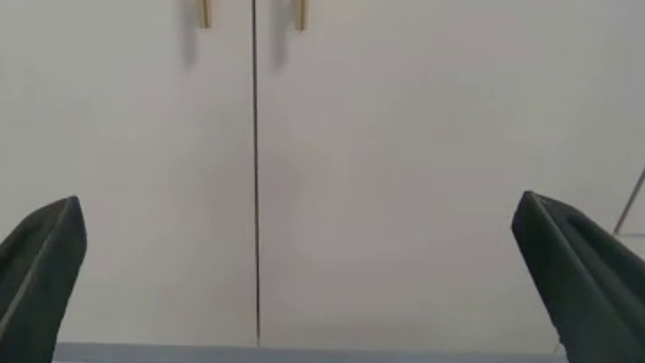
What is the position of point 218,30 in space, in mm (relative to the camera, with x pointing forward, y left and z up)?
(511, 93, 130)

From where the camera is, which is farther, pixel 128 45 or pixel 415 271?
pixel 415 271

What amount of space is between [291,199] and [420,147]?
14.2 cm

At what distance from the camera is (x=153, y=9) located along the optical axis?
0.50m

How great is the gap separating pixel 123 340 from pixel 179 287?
0.13m

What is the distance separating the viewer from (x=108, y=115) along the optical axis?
1.803 ft

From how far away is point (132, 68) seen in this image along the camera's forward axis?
20.66 inches

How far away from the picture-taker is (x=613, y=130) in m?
0.60

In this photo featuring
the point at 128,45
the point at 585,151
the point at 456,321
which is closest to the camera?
the point at 128,45

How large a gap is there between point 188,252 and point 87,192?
0.430 ft

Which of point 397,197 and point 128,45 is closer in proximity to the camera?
point 128,45

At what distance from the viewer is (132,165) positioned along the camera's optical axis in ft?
1.91

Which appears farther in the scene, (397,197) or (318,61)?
(397,197)

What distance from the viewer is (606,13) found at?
0.53 meters

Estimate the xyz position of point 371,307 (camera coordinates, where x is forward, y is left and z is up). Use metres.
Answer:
(0.723, -0.057, -0.157)

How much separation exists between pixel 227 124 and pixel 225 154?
0.04 metres

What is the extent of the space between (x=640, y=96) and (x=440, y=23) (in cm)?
21.0

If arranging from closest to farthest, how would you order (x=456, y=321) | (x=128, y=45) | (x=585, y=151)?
(x=128, y=45) < (x=585, y=151) < (x=456, y=321)

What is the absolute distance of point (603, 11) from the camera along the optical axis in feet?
1.74

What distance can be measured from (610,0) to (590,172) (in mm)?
177

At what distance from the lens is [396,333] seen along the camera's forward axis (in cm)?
75.6

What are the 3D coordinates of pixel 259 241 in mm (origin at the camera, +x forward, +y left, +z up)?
(650, 74, -68)

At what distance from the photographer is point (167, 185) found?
1.967 feet
